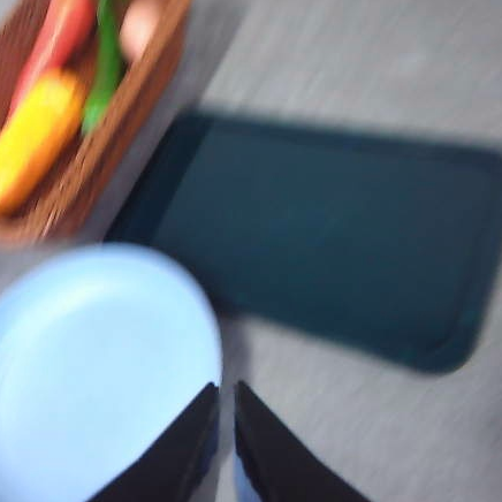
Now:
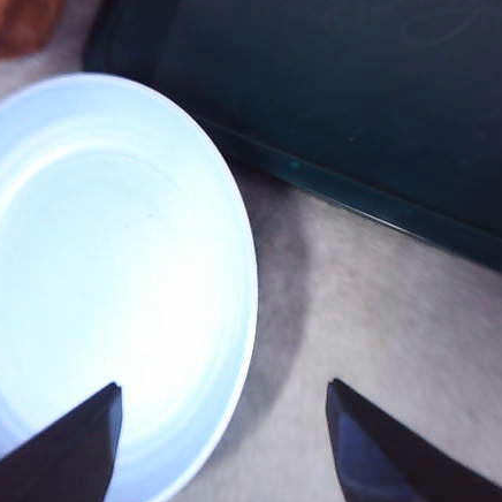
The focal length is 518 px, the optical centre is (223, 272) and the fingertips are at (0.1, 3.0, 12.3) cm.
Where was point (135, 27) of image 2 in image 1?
[142, 219]
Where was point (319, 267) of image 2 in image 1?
[256, 360]
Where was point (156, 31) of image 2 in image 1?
[156, 221]
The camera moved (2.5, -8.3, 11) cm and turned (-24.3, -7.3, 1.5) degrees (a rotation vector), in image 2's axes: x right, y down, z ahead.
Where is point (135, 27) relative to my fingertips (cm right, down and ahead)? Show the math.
In image 1: (142, 219)
Lens distortion: small
Without the rotation = (142, 219) rotated by (24.3, 7.3, -1.5) degrees = (198, -25)
Parallax in x = 198 - 135 = 63 px
Pixels from centre = 198 - 223 = -25 px
Depth = (focal length * move right - pixels from centre * move ahead) / parallax = (518 * 2.5 - (-25) * 11) / 63 = (1295 - (-275)) / 63 = 1570 / 63 = 24.9 cm
Right of the camera = (x - centre x) * depth / focal length = (135 - 223) * 24.9 / 518 = -4.2 cm
Down from the camera = (y - centre y) * depth / focal length = (27 - 272) * 24.9 / 518 = -11.8 cm
From the fingertips = (right, down, depth) - fingertips = (-4.2, -11.8, 24.9) - (0.1, 3.0, 12.3) = (-4.3, -14.8, 12.6) cm
Between the fingers? no
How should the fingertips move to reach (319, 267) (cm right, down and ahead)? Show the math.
In image 1: (256, 360)
Lens distortion: small
Without the rotation = (256, 360) rotated by (24.3, 7.3, -1.5) degrees = (325, 134)
Parallax in y = 134 - 267 = -133 px
Pixels from centre = 134 - 272 = -138 px
Depth = (focal length * move down - pixels from centre * move ahead) / parallax = (518 * (-8.3) - (-138) * 11) / (-133) = (-4299.4 - (-1518)) / (-133) = -2781.4 / (-133) = 20.9 cm
Right of the camera = (x - centre x) * depth / focal length = (319 - 223) * 20.9 / 518 = 3.9 cm
Down from the camera = (y - centre y) * depth / focal length = (267 - 272) * 20.9 / 518 = -0.2 cm
From the fingertips = (right, down, depth) - fingertips = (3.9, -0.2, 20.9) - (0.1, 3.0, 12.3) = (3.8, -3.2, 8.6) cm
Between the fingers? no
